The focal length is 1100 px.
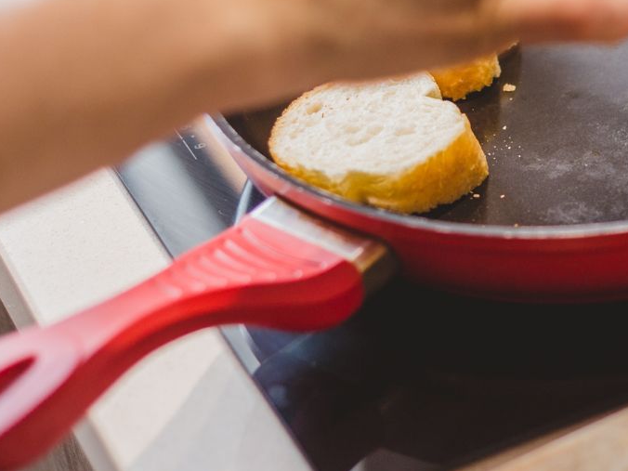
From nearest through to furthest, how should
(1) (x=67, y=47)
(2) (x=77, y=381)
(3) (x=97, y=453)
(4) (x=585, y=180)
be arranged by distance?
(1) (x=67, y=47) < (2) (x=77, y=381) < (3) (x=97, y=453) < (4) (x=585, y=180)

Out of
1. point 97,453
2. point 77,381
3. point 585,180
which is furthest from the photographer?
point 585,180

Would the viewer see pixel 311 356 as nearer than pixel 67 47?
No

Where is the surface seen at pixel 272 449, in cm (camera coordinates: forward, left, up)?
(59, 2, -11)

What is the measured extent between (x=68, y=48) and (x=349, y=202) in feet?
0.72

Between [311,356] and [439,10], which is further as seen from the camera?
[311,356]

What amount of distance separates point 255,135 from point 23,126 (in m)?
0.36

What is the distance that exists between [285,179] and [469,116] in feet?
0.74

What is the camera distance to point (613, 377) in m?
0.60

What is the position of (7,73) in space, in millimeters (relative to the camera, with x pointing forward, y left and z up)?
(431, 118, 63)

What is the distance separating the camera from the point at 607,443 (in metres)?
0.52

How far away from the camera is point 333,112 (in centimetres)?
75

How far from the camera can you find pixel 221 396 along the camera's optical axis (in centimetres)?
62

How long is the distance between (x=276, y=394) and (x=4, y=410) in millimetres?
159

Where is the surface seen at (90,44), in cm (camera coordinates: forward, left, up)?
(44, 9, 8)

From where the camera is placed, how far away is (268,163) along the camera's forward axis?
64cm

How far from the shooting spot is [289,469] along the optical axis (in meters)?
0.58

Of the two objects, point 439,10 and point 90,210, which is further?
point 90,210

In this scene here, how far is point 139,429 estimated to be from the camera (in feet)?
1.98

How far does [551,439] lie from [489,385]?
5 cm

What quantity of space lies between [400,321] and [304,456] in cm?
11

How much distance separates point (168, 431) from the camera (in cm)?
60

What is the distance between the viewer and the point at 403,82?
2.48 feet
